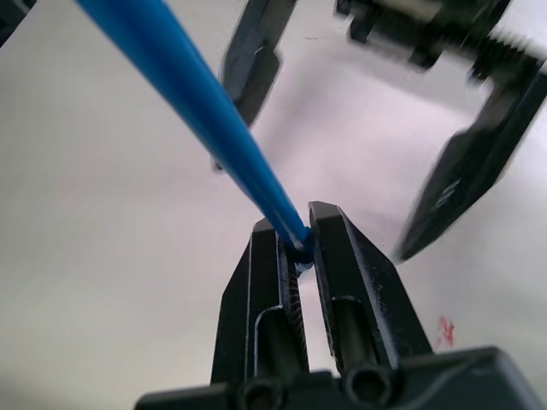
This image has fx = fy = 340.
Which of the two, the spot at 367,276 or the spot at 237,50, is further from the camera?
The spot at 237,50.
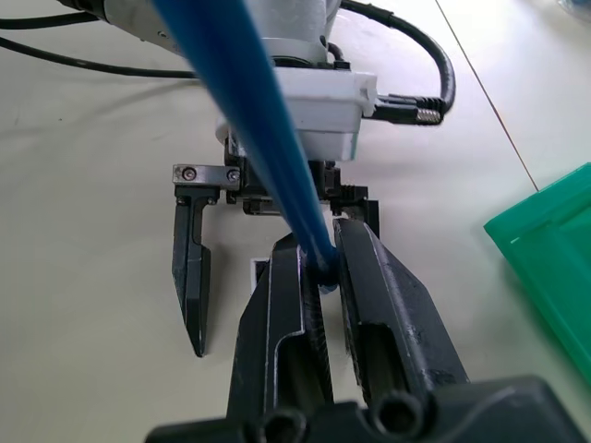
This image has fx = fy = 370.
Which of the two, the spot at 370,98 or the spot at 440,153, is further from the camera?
The spot at 440,153.
